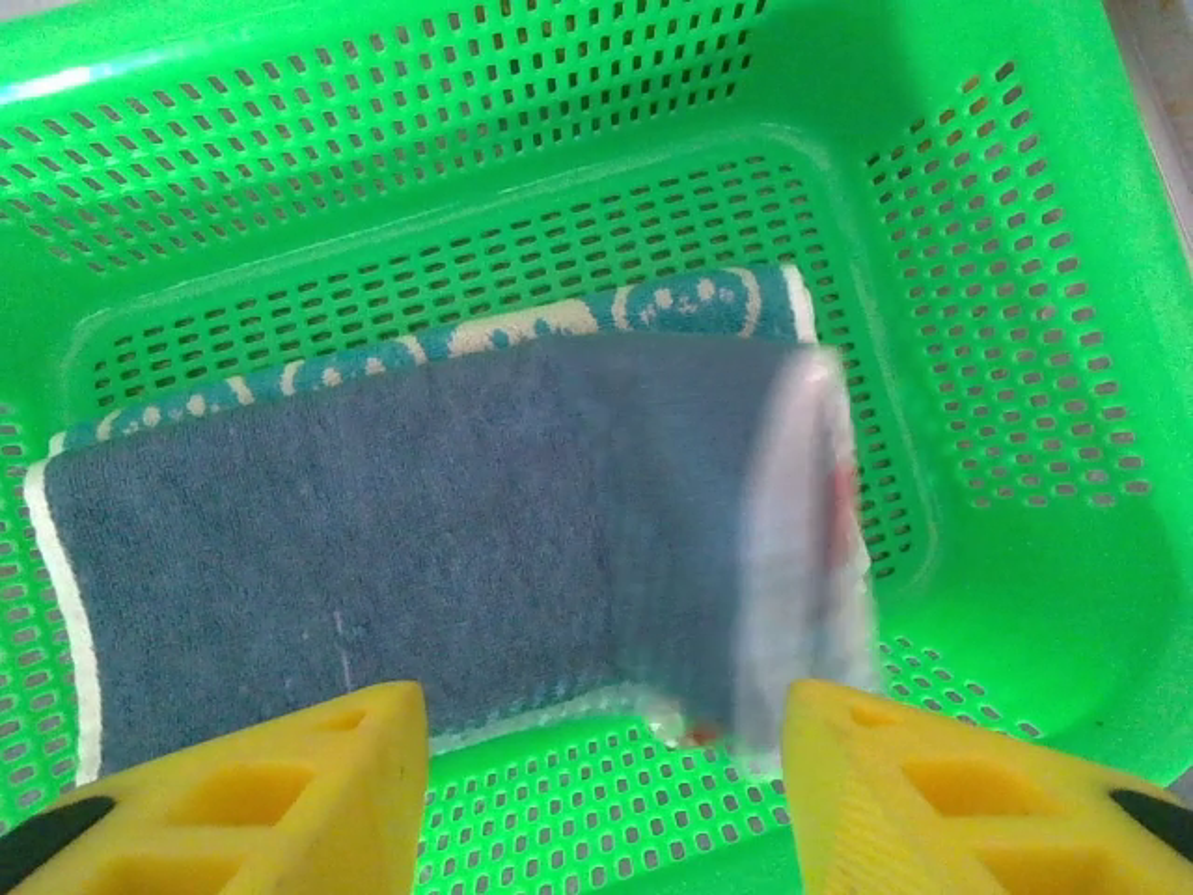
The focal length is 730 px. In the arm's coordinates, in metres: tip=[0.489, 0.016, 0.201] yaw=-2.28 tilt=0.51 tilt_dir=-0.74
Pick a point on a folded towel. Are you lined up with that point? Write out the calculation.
Folded towel: pixel (412, 539)
Spot straight below the gripper: (598, 578)
Offset right in the picture ≈ -0.059 m
Offset up in the picture ≈ 0.012 m
Picture right, in the arm's axes = (cos(yaw), sin(yaw)) = (cos(-2.28), sin(-2.28)) = (-0.651, -0.759)
Picture up, in the arm's axes = (-sin(yaw), cos(yaw)) = (0.759, -0.651)
Move = offset right × picture right + offset up × picture up = -0.059 × (-0.651, -0.759) + 0.012 × (0.759, -0.651) = (0.048, 0.037) m
New position = tip + move = (0.489, 0.016) + (0.048, 0.037) = (0.537, 0.053) m
Length of the move = √(0.048² + 0.037²) = 0.061 m
Lined up (within 0.02 m)? 0.061 ≥ 0.02, so no
